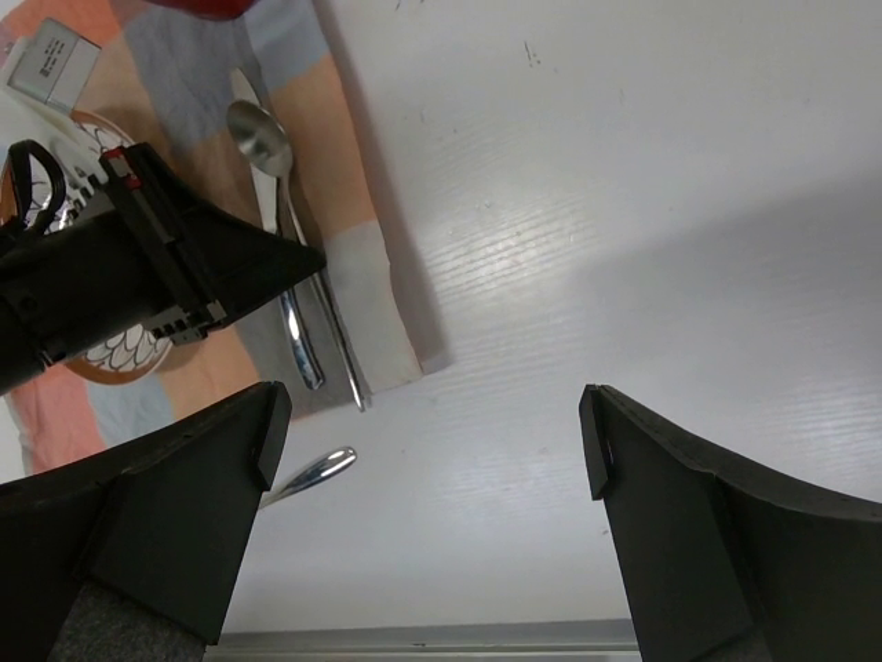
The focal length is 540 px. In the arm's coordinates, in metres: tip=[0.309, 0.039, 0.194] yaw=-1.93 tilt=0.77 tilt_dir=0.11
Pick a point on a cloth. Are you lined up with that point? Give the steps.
Cloth: pixel (160, 76)
Going straight down, the gripper lands at: (572, 304)
Offset right in the picture ≈ -0.293 m
Offset up in the picture ≈ 0.149 m
Picture right, in the arm's axes = (cos(yaw), sin(yaw)) = (cos(-1.93), sin(-1.93)) = (-0.352, -0.936)
Picture up, in the arm's axes = (-sin(yaw), cos(yaw)) = (0.936, -0.352)
Move = offset right × picture right + offset up × picture up = -0.293 × (-0.352, -0.936) + 0.149 × (0.936, -0.352) = (0.243, 0.222) m
Goal = tip + move = (0.309, 0.039) + (0.243, 0.222) = (0.552, 0.261) m
Length of the move = √(0.243² + 0.222²) = 0.329 m
Lined up (within 0.02 m)? 0.329 ≥ 0.02, so no
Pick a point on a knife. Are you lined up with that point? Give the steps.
Knife: pixel (243, 90)
Going straight down, the gripper lands at: (572, 304)
Offset right in the picture ≈ -0.219 m
Offset up in the picture ≈ 0.133 m
Picture right, in the arm's axes = (cos(yaw), sin(yaw)) = (cos(-1.93), sin(-1.93)) = (-0.352, -0.936)
Picture up, in the arm's axes = (-sin(yaw), cos(yaw)) = (0.936, -0.352)
Move = offset right × picture right + offset up × picture up = -0.219 × (-0.352, -0.936) + 0.133 × (0.936, -0.352) = (0.202, 0.158) m
Goal = tip + move = (0.309, 0.039) + (0.202, 0.158) = (0.511, 0.197) m
Length of the move = √(0.202² + 0.158²) = 0.256 m
Lined up (within 0.02 m)? 0.256 ≥ 0.02, so no
